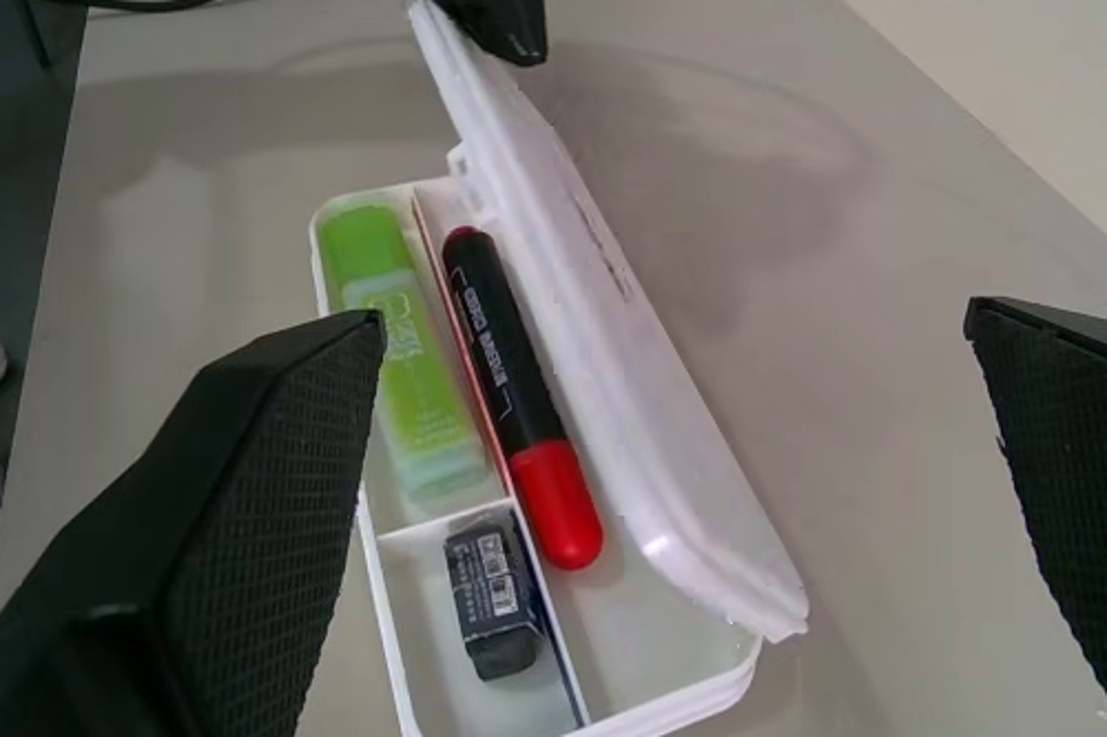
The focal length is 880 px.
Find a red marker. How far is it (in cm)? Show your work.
Position in the image: (547, 476)
Edge pixels: (488, 409), (544, 389)
Size in the image = sqrt((544 - 488)^2 + (409 - 389)^2) = 59 px
Real size ≈ 1.7 cm
Distance from the camera = focal length * real size / size in the image = 880 * 1.7 / 59 = 25.4 cm
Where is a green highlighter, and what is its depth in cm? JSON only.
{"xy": [435, 445], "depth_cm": 24.7}
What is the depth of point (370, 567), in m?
0.226
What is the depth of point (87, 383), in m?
0.268
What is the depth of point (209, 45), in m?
0.407
